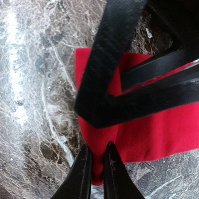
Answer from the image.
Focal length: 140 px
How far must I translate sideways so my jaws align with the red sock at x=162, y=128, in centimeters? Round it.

right: 5

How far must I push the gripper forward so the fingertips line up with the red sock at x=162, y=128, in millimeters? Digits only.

22

